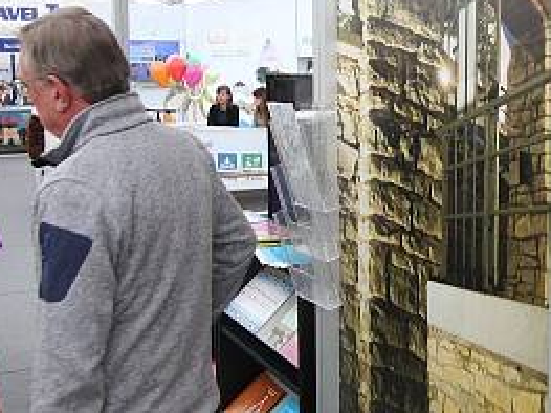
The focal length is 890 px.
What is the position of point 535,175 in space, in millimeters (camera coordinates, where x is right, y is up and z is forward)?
(445, 54, 1472)

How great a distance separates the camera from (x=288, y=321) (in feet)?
9.54

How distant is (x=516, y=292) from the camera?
1.56 m

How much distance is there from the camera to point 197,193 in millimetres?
1789

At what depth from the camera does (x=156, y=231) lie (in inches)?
66.8

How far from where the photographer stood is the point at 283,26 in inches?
617

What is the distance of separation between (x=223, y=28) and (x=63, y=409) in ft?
50.9

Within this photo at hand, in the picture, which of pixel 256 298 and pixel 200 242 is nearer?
pixel 200 242

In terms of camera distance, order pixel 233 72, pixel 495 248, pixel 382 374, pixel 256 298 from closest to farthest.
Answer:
1. pixel 495 248
2. pixel 382 374
3. pixel 256 298
4. pixel 233 72

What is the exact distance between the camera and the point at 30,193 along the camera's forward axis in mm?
12431

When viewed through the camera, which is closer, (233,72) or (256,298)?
(256,298)

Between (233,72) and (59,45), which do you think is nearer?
(59,45)

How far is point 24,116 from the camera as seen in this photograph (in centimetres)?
1908

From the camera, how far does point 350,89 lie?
212 centimetres

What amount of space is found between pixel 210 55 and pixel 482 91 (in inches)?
617

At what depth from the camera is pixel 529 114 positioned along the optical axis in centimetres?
146

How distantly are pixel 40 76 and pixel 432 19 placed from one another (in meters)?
0.77

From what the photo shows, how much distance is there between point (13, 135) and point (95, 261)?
18.3 m

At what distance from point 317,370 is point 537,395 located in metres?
0.92

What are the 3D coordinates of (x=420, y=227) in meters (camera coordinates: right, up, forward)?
(0.31, -0.04, 1.86)

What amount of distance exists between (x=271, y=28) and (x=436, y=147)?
1450cm

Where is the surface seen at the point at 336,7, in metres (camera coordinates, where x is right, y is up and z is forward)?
(0.16, 0.50, 2.20)

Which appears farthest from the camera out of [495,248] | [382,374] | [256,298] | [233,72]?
[233,72]
